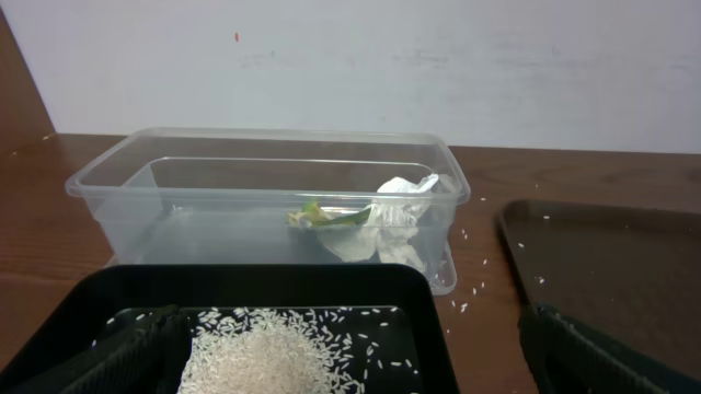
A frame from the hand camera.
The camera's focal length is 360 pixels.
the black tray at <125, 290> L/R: left
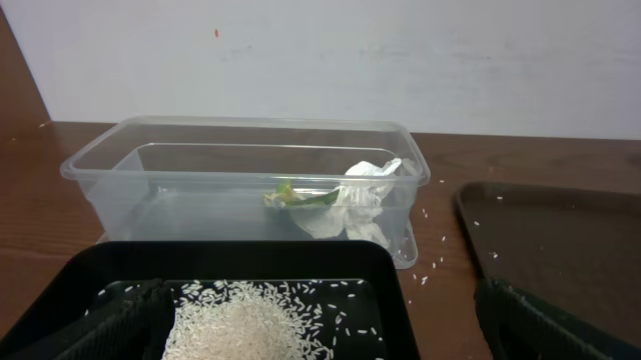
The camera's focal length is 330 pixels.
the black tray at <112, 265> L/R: left
